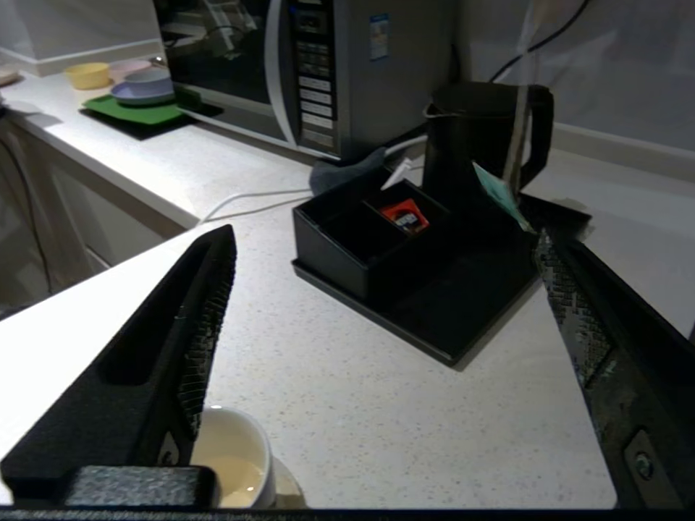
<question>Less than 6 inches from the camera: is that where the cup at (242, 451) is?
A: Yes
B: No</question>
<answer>B</answer>
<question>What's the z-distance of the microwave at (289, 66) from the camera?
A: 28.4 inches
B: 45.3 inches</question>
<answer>A</answer>
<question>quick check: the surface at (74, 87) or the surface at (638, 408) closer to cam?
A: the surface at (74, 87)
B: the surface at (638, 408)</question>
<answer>B</answer>
